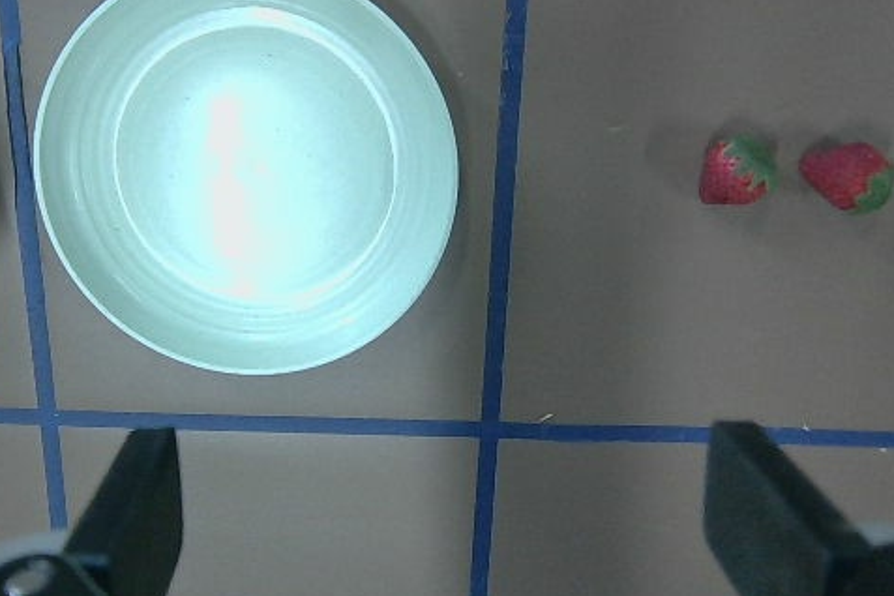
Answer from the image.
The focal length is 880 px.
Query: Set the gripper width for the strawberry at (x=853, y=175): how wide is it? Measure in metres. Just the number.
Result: 0.035
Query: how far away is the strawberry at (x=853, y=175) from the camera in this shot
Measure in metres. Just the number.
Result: 0.392
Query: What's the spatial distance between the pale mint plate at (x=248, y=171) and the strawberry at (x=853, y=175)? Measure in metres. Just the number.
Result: 0.277
